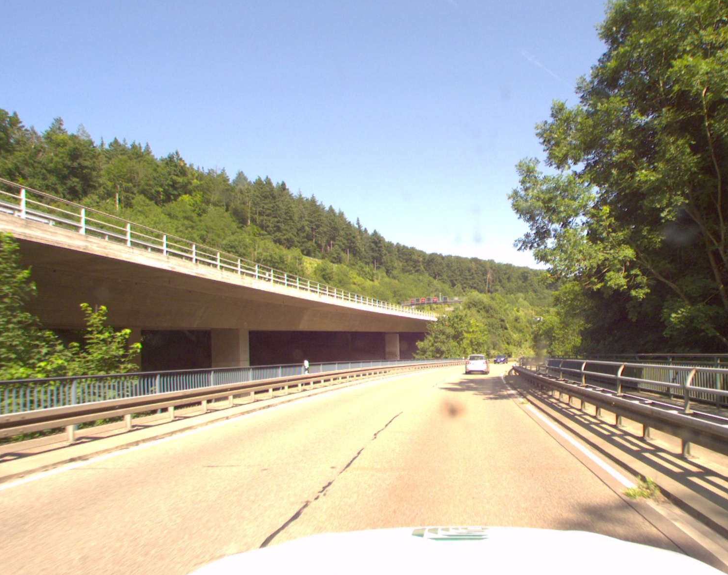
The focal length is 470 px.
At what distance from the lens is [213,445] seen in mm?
8263

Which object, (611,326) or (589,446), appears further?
(611,326)

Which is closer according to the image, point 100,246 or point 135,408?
point 135,408

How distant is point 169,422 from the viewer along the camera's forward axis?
10484 millimetres

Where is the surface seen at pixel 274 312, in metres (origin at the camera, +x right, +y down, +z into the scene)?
(-7.79, 2.44, 45.63)

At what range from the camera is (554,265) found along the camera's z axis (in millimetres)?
12145

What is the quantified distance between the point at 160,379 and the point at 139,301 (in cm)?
1869

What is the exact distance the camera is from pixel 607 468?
5.60m

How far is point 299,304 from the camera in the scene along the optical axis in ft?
154

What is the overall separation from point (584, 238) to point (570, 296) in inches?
788

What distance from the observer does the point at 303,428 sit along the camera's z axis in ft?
32.0

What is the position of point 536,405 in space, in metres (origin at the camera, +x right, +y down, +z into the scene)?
(4.86, 3.24, 12.42)

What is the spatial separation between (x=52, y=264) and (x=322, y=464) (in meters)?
20.9

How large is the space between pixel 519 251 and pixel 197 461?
11.8m

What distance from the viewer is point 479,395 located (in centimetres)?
1712

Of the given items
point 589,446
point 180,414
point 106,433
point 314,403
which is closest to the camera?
point 589,446

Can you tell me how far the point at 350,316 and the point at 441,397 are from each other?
50132 mm

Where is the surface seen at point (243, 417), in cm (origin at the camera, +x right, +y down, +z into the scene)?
(-280, 310, 1176)

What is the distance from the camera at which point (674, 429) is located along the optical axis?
17.0 ft

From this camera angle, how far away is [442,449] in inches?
280

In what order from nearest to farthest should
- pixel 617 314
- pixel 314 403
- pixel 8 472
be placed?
pixel 8 472 → pixel 314 403 → pixel 617 314

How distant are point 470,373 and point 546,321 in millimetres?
14657
